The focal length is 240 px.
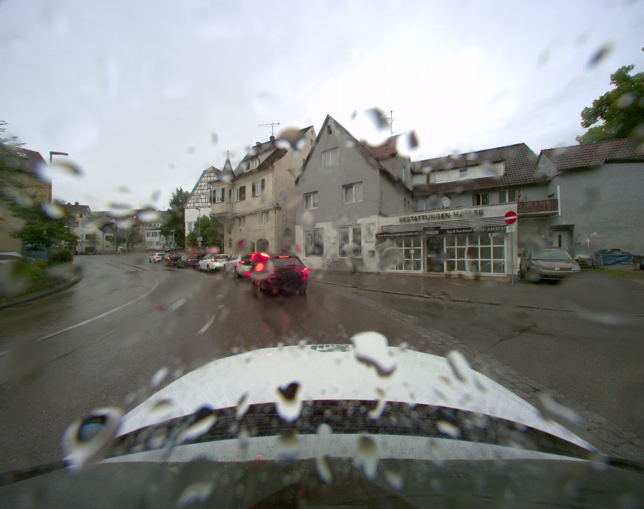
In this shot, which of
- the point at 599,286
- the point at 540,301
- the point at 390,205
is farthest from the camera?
the point at 390,205

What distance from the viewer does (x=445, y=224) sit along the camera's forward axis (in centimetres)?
1355

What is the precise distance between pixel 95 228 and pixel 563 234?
93.0 metres

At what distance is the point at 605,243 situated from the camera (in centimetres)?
1691

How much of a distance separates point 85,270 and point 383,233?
87.8 ft

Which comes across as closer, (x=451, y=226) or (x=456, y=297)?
(x=456, y=297)

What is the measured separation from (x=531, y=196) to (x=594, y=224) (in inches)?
168

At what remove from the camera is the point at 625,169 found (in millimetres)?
16404

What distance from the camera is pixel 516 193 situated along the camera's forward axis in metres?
20.2

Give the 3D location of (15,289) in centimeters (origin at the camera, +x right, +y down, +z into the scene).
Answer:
(-1179, 137, 912)

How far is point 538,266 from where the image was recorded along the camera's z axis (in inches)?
452

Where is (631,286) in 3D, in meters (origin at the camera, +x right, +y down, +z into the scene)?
(12.63, 1.35, 9.98)

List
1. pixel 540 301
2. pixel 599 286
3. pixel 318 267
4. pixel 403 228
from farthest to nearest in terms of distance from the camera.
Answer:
pixel 318 267, pixel 403 228, pixel 599 286, pixel 540 301

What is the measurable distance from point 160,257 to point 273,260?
3318 centimetres

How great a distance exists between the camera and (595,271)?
14974mm

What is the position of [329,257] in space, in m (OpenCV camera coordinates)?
(0.19, 0.34, 18.14)

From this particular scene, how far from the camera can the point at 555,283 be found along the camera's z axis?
11.3m

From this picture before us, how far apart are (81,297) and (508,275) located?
18.6m

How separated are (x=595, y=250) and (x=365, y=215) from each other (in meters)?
16.6

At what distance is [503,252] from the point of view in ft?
38.2

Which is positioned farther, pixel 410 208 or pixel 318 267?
pixel 410 208

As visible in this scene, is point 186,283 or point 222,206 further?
point 222,206

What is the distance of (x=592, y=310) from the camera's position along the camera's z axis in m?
6.50
